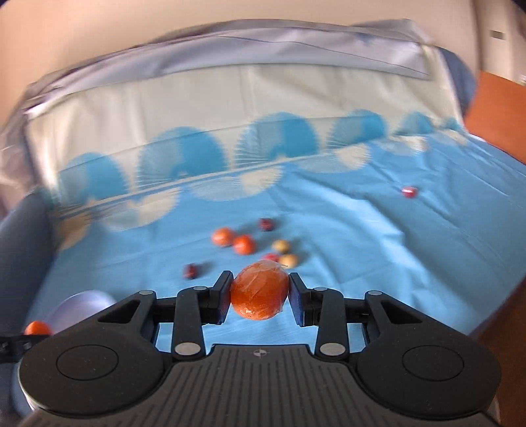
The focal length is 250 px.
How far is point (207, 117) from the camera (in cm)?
64.2
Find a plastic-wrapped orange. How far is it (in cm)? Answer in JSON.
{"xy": [260, 289], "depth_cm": 12.3}
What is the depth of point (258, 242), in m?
0.473
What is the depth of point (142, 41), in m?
0.582
